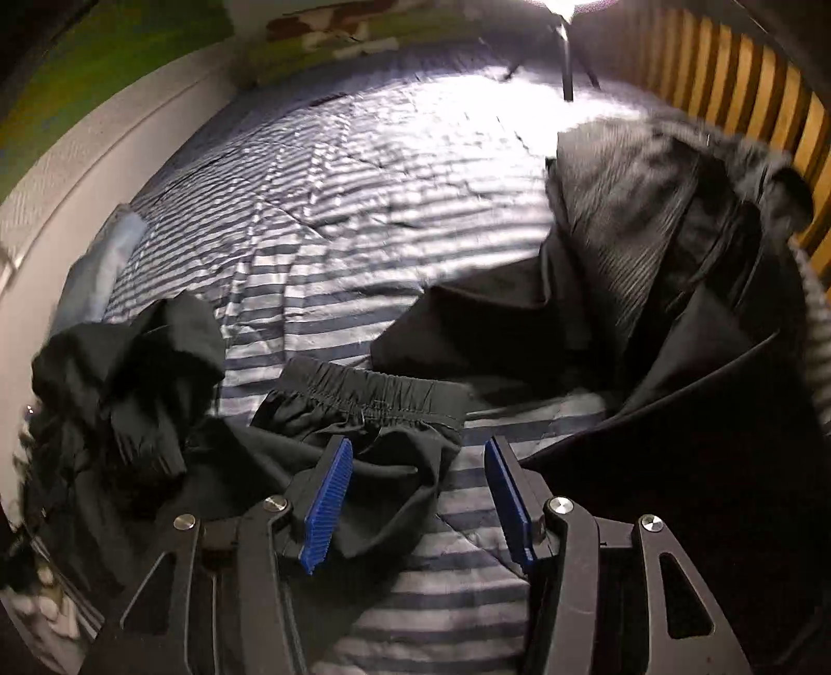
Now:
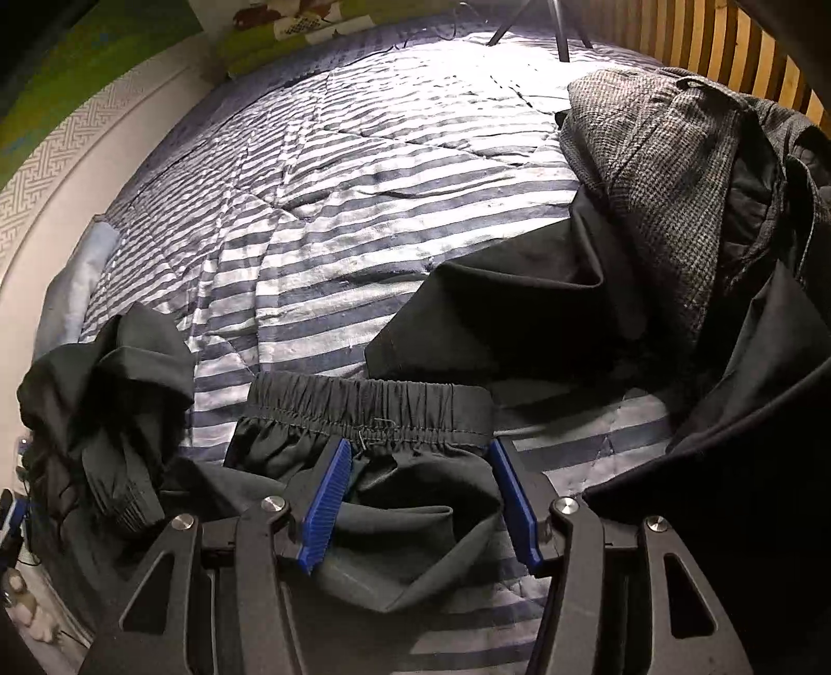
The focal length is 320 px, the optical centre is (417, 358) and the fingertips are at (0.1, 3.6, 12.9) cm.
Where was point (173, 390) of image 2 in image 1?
[210, 366]
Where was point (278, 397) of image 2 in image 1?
[303, 377]
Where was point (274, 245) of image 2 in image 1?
[301, 257]
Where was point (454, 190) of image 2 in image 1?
[451, 224]
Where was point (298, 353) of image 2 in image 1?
[317, 345]
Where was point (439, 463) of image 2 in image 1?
[413, 436]
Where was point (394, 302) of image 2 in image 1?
[395, 311]
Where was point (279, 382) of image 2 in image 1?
[305, 366]
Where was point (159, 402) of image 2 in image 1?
[192, 376]
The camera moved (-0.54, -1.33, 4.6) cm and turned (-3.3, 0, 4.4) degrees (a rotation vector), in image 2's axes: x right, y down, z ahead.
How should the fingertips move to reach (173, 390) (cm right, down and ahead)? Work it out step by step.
Match in image 1: (210, 366)
Lens distortion: too large to triangulate
Estimated depth ≈ 14.5 cm
Right of the camera ≈ -14.1 cm
Down from the camera ≈ 1.9 cm
From the fingertips = (right, down, depth) - fingertips = (-14.1, 1.9, 14.5) - (0.1, 3.6, 12.9) = (-14.2, -1.7, 1.6) cm
Would closing now pinch that exact spot? no
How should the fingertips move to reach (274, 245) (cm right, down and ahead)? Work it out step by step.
Match in image 1: (301, 257)
Lens distortion: too large to triangulate
Estimated depth ≈ 19.7 cm
Right of the camera ≈ -9.9 cm
Down from the camera ≈ -7.8 cm
From the fingertips = (right, down, depth) - fingertips = (-9.9, -7.8, 19.7) - (0.1, 3.6, 12.9) = (-10.0, -11.4, 6.8) cm
Would closing now pinch that exact spot? no
